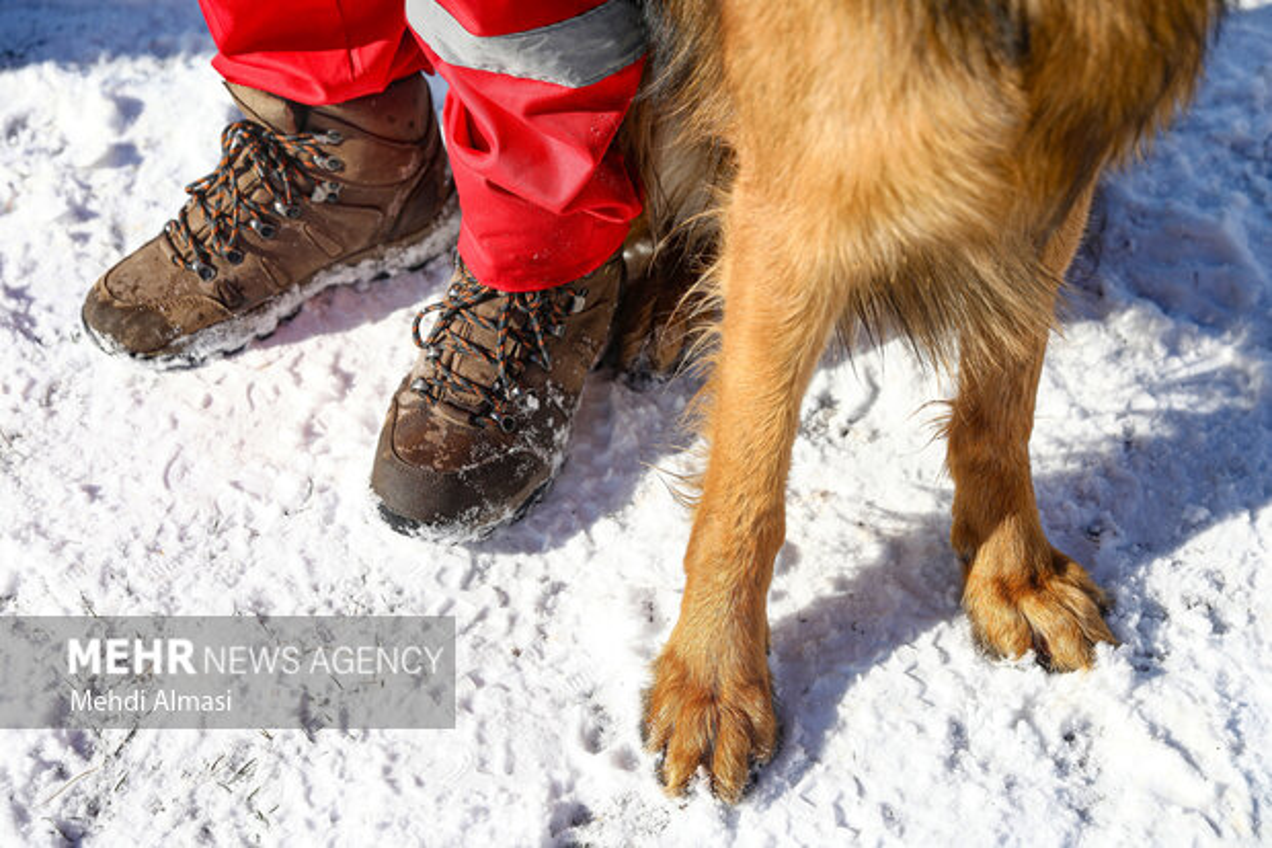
From end to end, how long is the hiking boot at (x=284, y=222) in m? -> 0.286 m.
